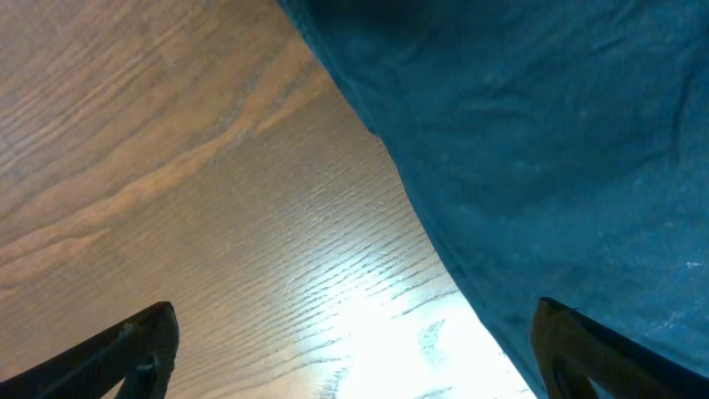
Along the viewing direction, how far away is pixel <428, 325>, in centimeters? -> 26.2 cm
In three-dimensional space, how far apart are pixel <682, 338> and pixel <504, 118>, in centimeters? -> 19.3 cm
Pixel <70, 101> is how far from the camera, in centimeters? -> 25.5 cm
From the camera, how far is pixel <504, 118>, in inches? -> 8.8 in
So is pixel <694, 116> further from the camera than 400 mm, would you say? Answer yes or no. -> no
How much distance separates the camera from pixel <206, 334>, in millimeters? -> 283 mm
